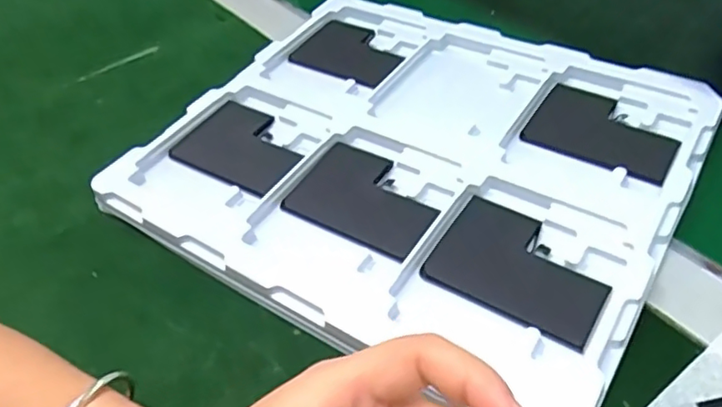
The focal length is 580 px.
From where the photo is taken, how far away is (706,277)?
315 millimetres

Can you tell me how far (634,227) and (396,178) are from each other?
14.0cm

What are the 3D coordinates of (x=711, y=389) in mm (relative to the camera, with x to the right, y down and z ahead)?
(163, 87, 273)

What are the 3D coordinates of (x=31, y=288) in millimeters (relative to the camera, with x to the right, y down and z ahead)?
(-197, 51, 349)

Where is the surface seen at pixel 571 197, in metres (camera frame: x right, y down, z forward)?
(0.123, -0.004, 0.342)

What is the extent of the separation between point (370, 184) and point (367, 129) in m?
0.055

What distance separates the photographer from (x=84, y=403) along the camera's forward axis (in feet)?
0.740

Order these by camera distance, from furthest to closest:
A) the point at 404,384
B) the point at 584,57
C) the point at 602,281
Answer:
the point at 584,57
the point at 602,281
the point at 404,384

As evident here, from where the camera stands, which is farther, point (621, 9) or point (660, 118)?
point (621, 9)

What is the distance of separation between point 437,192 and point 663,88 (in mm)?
177

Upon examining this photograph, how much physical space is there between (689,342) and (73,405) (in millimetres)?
281

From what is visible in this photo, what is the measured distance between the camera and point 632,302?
287 mm

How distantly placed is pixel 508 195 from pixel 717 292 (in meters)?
0.119

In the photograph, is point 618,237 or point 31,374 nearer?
point 31,374

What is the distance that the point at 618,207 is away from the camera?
0.332 m

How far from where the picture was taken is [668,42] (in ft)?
1.543

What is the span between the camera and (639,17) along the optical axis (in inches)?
19.30

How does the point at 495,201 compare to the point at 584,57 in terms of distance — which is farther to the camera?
the point at 584,57

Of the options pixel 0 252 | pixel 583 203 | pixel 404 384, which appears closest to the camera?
pixel 404 384

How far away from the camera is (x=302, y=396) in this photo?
0.625 feet

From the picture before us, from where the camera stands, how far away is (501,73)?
43.2 centimetres

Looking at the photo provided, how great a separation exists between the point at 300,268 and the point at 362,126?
11.4 centimetres

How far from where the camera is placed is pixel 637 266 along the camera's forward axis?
302 millimetres
